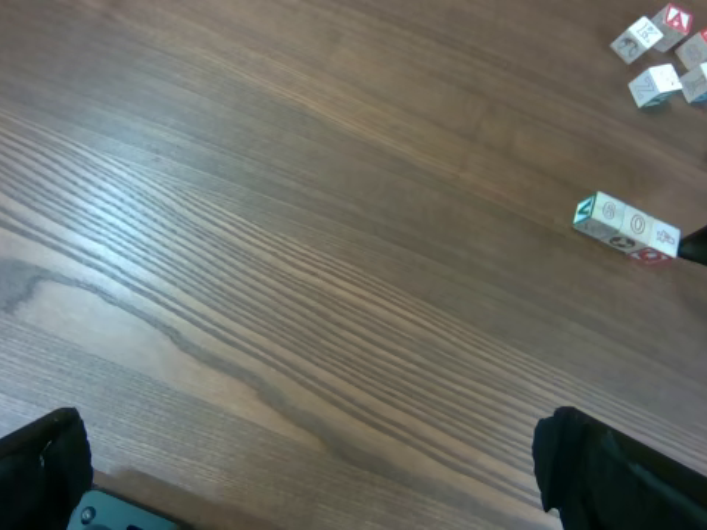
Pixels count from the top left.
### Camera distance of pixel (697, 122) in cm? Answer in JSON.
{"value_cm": 54.8}

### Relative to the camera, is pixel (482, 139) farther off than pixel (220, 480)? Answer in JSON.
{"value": true}

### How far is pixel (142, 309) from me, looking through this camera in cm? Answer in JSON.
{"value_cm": 37.4}

